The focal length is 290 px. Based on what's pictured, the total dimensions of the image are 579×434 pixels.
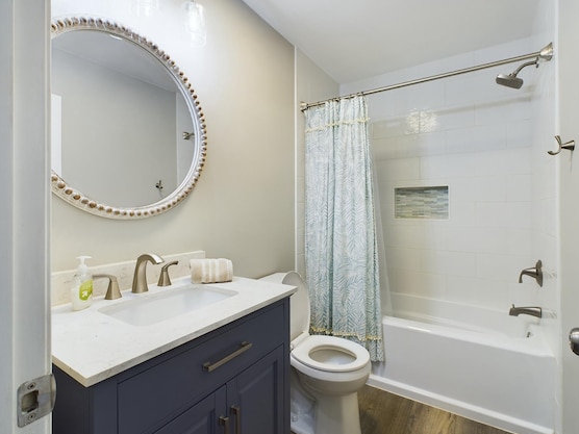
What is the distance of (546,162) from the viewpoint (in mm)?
1674

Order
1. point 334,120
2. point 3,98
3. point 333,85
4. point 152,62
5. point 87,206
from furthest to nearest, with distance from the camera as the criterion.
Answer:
point 333,85 → point 334,120 → point 152,62 → point 87,206 → point 3,98

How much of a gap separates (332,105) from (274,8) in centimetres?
70

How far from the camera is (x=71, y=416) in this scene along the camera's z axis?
0.64 meters

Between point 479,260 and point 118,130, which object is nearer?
point 118,130

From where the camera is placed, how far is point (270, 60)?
1.96 metres

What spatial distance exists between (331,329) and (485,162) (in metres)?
1.72

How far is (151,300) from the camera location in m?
1.11

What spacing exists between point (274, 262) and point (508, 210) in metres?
1.78

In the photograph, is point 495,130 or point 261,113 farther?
point 495,130

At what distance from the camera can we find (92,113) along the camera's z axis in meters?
1.09

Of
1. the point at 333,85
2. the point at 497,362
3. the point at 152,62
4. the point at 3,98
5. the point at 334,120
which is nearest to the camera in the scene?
the point at 3,98

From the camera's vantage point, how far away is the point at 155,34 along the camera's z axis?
1.27 m

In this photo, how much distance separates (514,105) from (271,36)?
1.82 metres

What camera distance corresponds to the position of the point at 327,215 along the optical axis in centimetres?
210

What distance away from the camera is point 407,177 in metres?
2.59

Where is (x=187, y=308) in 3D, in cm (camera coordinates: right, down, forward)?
(-42, 38, 120)

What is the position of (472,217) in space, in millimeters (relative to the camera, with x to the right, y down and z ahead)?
(1433, -1, 2349)

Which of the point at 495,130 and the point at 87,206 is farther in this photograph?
the point at 495,130

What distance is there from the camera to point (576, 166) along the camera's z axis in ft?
3.72

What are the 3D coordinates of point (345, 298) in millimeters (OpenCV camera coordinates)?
(375, 550, 2006)

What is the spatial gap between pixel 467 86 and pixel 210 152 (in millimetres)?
2088

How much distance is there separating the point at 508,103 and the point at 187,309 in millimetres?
2572
